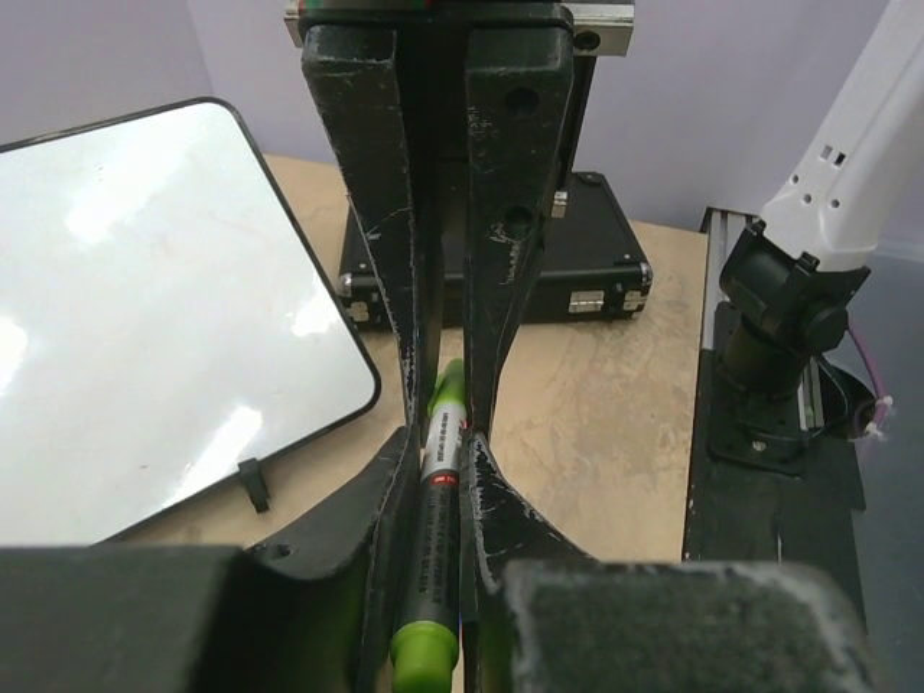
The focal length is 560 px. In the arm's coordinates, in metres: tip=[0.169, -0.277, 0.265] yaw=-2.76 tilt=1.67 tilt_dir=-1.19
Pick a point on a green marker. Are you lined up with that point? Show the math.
Green marker: at (425, 643)
Spot straight below the gripper: (440, 444)
Error right in the image ≈ 0.001 m
Error up in the image ≈ -0.060 m
Image right, in the arm's axes = (cos(yaw), sin(yaw)) = (cos(-2.76), sin(-2.76)) = (-0.928, -0.372)
Image up, in the arm's axes = (-sin(yaw), cos(yaw)) = (0.372, -0.928)
Move = error right × image right + error up × image up = 0.001 × (-0.928, -0.372) + (-0.060) × (0.372, -0.928) = (-0.023, 0.055) m
Target = tip + move = (0.169, -0.277) + (-0.023, 0.055) = (0.146, -0.222) m
Distance to move = √((-0.023)² + 0.055²) = 0.060 m
Lined up (within 0.02 m)? 0.060 ≥ 0.02, so no
